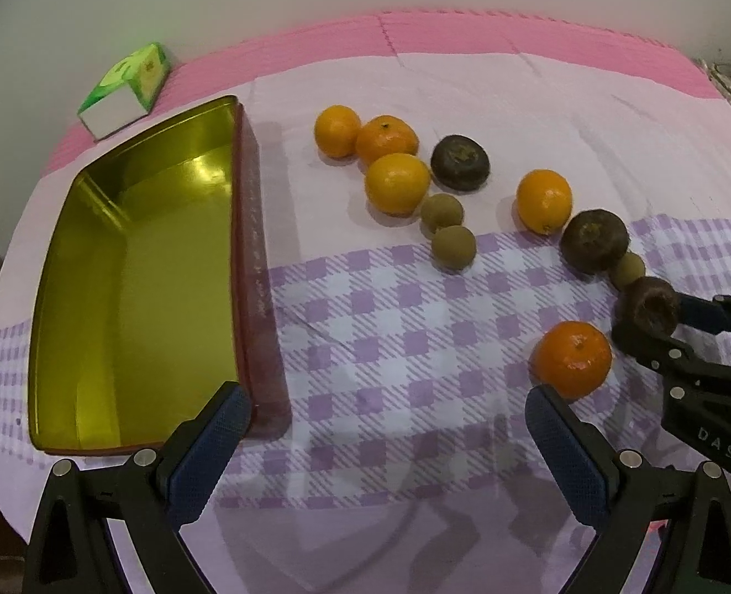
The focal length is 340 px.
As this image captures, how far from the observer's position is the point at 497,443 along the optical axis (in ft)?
0.463

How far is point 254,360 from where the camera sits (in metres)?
0.133

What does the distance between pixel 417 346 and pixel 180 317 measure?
141 millimetres

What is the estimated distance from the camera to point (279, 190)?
8.63 inches

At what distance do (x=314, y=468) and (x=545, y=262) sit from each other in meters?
0.167

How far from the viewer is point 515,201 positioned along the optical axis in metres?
0.195

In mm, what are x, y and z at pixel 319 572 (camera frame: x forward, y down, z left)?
(123, 134, 25)

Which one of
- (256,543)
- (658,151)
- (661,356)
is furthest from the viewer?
(658,151)

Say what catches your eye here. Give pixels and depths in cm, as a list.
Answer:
- pink mat (495, 32): 30.0 cm
- empty gold toffee tin (131, 278): 20.4 cm

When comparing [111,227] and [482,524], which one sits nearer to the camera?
[482,524]

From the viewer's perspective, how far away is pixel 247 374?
122mm

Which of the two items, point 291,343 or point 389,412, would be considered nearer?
point 389,412

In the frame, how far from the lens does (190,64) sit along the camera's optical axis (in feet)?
1.143

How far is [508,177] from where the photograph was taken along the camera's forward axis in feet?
0.668

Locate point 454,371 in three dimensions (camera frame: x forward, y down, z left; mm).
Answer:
(158, 36, -43)

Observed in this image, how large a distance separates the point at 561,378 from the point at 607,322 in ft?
0.204

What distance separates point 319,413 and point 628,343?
0.543 ft

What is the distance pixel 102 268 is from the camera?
212 mm
